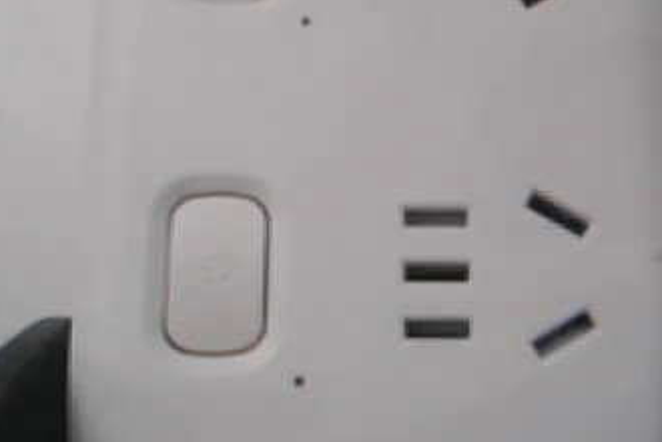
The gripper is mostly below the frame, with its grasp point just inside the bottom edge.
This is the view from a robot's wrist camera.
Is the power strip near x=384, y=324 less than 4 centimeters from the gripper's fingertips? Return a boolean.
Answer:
true
